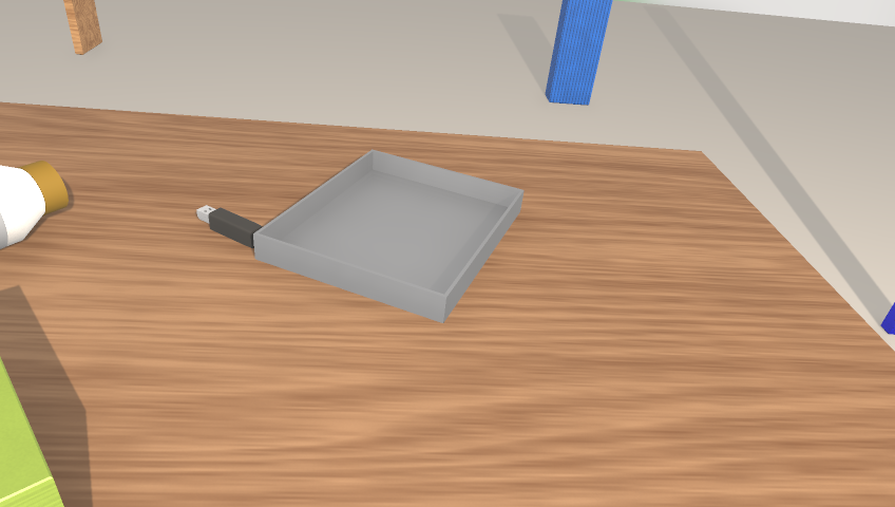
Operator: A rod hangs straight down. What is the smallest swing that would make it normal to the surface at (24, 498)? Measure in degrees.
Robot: 89 degrees
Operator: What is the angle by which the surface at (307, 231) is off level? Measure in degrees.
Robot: 0 degrees
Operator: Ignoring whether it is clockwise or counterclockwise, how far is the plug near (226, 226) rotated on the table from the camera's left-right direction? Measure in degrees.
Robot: 30 degrees
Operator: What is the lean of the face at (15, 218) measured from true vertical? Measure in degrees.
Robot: 1 degree
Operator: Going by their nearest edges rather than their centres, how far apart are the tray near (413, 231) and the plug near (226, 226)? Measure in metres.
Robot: 0.006 m
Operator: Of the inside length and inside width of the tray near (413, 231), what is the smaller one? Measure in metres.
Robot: 0.117 m
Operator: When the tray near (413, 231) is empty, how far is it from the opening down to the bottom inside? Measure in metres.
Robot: 0.015 m
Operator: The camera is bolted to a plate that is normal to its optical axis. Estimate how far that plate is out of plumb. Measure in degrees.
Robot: 33 degrees
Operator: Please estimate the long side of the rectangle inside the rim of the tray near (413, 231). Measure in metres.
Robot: 0.140 m
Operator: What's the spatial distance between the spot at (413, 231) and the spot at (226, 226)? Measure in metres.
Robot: 0.116 m
